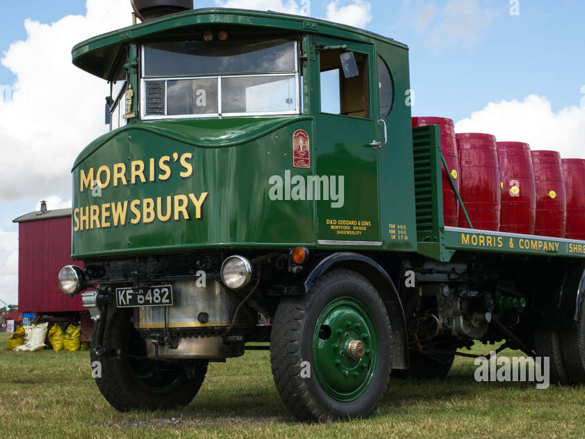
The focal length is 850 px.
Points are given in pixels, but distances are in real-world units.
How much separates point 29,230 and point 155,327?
1756 cm

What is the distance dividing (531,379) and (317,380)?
4794 mm

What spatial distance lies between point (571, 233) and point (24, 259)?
17075mm

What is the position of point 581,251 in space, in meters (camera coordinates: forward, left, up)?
(10.06, -3.45, -0.38)

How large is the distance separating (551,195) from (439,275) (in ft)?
7.47

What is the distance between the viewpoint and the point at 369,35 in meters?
7.60

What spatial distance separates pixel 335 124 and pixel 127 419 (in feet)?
10.2

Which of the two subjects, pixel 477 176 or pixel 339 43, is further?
pixel 477 176

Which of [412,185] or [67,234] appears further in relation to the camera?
[67,234]

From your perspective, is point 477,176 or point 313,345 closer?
point 313,345

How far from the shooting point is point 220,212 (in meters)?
6.49

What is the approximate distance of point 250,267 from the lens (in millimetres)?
6368

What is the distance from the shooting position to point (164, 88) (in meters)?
7.15

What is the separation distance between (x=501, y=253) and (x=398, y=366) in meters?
2.13

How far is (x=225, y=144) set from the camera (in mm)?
6503

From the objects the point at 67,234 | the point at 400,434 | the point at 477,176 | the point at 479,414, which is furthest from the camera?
the point at 67,234

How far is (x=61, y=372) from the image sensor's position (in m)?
12.8

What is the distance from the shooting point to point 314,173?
682cm

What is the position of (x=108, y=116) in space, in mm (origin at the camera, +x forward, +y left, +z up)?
(8126, 1750, 980)

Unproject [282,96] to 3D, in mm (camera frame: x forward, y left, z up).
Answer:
(7005, 83, 1015)

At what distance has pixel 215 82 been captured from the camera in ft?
23.1

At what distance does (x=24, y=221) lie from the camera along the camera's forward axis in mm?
23484

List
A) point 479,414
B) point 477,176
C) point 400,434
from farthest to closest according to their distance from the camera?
point 477,176 > point 479,414 > point 400,434
